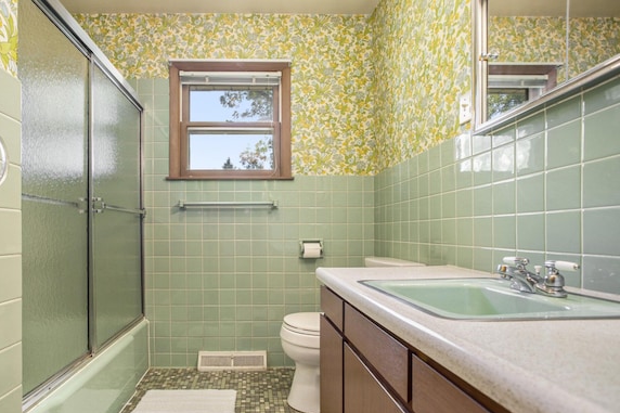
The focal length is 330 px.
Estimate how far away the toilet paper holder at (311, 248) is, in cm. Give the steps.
Opposite edges: (300, 249), (323, 249)
Actual span ≈ 16.5 cm
Span in pixels = 323 − 300 = 23 px
Depth = focal length × actual span ÷ span in pixels = 330 × 16.5 ÷ 23 = 236.7 cm
